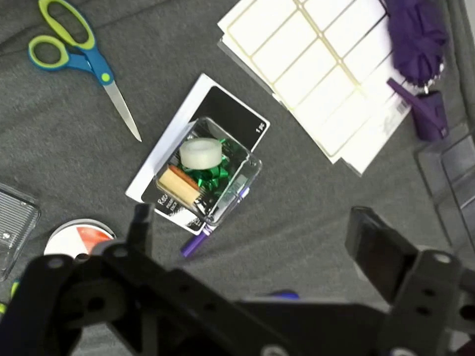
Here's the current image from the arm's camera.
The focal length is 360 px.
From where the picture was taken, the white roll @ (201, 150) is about seventeen inches away.
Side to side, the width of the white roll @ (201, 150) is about two inches.
